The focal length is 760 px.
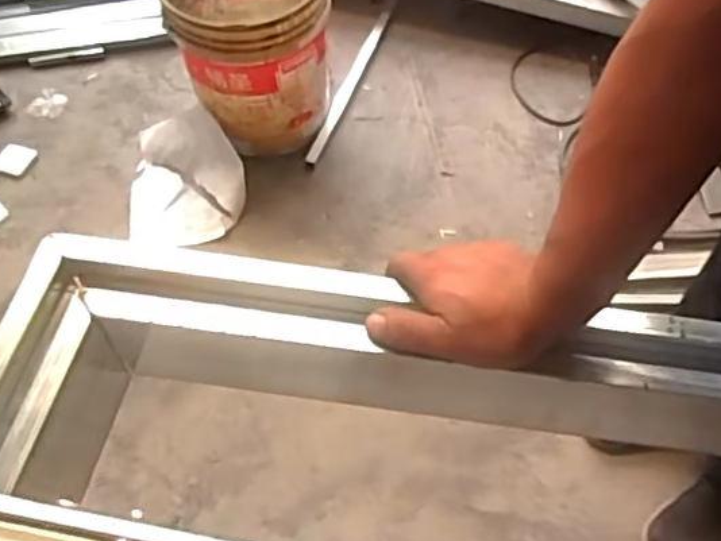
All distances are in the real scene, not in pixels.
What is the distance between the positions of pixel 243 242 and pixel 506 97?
66.8cm

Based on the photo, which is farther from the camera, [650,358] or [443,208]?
[443,208]

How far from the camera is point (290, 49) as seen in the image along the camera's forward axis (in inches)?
54.00

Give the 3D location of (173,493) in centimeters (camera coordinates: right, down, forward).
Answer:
(-29.2, 34.9, 131.5)

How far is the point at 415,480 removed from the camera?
49.70 inches

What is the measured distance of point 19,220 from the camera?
1612mm

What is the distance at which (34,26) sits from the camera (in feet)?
6.123

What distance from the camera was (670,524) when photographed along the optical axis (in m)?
1.157

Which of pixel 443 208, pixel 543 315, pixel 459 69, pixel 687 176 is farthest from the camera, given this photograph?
pixel 459 69

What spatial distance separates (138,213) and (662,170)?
4.229 feet

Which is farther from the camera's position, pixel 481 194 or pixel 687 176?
pixel 481 194

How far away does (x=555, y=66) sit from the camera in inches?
67.49

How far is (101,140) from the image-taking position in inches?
66.91

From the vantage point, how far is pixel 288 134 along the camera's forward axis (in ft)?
5.141

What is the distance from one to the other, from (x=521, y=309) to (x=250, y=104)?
1101 millimetres

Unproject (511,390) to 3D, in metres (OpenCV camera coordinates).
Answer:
(0.115, 0.089, 0.578)

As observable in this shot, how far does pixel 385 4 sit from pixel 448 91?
0.335 m

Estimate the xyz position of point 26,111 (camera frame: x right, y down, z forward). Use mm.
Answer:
(-736, -360, 1747)

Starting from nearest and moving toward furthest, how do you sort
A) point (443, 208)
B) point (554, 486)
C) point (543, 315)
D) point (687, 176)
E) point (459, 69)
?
point (687, 176) < point (543, 315) < point (554, 486) < point (443, 208) < point (459, 69)

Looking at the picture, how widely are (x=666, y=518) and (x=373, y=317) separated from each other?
86.5 cm

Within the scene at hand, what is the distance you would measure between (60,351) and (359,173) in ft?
3.663

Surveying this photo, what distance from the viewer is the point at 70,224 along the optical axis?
1665 mm

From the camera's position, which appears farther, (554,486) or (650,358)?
(554,486)
